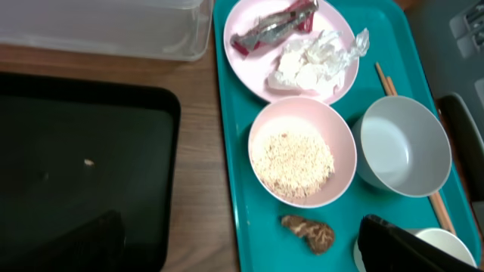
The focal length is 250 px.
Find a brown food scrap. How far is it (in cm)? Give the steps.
Location: (316, 231)
Edges: (294, 215), (330, 247)
Size in the image = sqrt((330 - 294)**2 + (247 - 215)**2) = 48 px
True size ~ 5.1 cm
Distance = focal length * true size / size in the image = 250 * 5.1 / 48 = 26.6 cm
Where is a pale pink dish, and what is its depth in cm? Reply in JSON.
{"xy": [252, 67], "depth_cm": 32.2}
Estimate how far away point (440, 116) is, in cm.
36.4
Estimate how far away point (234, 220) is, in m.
0.273
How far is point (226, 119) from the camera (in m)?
0.291
